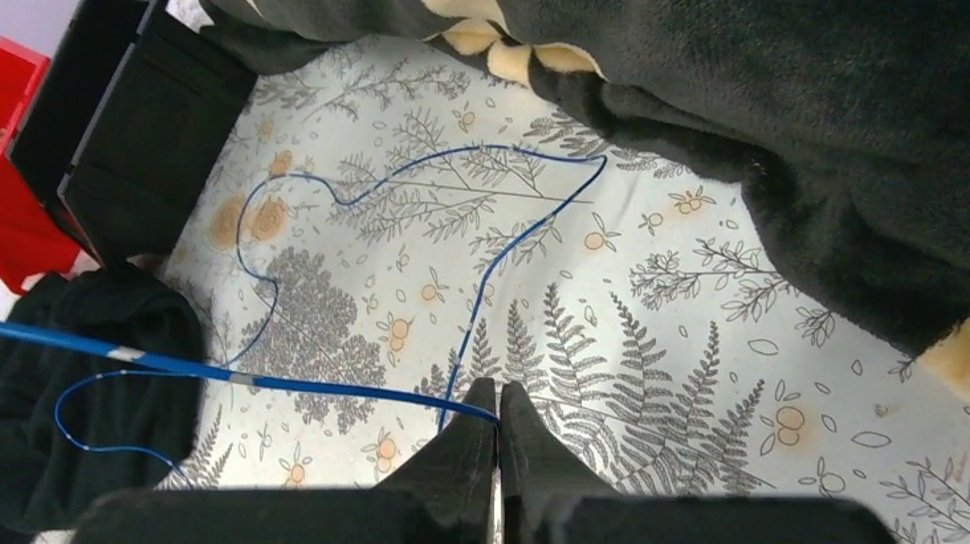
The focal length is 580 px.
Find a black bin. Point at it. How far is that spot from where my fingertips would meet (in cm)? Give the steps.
Where the fingertips would meet: at (499, 395), depth: about 14.9 cm
Black bin: at (143, 93), depth: about 35.5 cm
Forward = object depth - fingertip depth = 35.5 - 14.9 = 20.6 cm
Right of the fingertips: about -22.4 cm
Down from the fingertips: about -16.3 cm
Total distance = sqrt(forward^2 + right^2 + down^2) = sqrt(20.6^2 + (-22.4)^2 + (-16.3)^2) = 34.5 cm
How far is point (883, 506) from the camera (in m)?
0.181
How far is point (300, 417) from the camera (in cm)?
31.3
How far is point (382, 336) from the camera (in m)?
0.298
